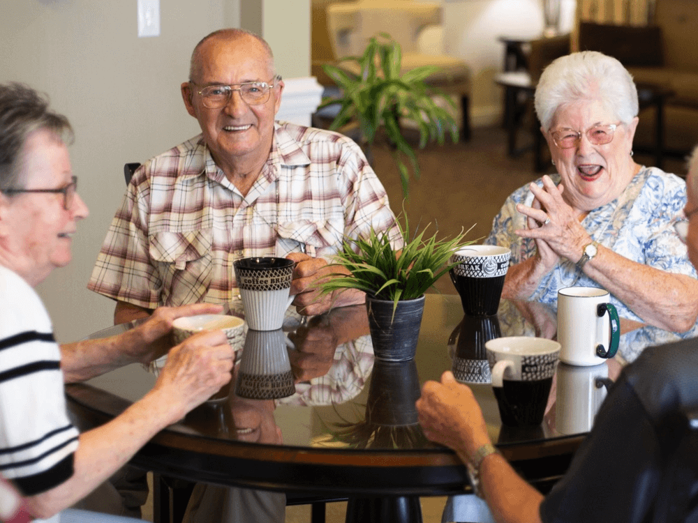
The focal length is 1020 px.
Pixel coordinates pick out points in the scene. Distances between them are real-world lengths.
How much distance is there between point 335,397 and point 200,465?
0.26 m

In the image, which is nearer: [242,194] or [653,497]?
[653,497]

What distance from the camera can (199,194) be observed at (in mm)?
2327

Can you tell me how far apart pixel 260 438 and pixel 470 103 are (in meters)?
7.86

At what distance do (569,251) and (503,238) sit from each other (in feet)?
0.96

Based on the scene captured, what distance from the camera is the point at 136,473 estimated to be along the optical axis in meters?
2.50

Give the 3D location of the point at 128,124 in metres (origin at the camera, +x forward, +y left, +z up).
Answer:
(3.40, 0.72, 0.45)

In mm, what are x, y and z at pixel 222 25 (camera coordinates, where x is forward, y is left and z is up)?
(3643, 448, 837)

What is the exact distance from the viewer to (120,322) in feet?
7.46

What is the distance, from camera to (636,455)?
105 centimetres

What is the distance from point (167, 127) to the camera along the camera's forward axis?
3.52 m

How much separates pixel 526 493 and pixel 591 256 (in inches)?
31.6

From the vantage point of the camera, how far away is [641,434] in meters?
1.04

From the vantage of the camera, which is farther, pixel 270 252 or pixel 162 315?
pixel 270 252

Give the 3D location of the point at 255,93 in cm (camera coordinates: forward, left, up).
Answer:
(227, 21, 37)

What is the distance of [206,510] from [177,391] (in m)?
0.78

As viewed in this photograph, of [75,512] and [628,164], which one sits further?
[628,164]

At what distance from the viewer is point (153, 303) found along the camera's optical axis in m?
2.31

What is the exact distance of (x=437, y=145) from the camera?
8292mm

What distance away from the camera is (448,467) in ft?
4.21

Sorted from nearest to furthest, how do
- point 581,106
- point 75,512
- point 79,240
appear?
point 75,512
point 581,106
point 79,240

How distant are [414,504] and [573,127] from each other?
0.84 meters

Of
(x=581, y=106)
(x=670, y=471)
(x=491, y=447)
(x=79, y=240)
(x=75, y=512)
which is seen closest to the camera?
(x=670, y=471)
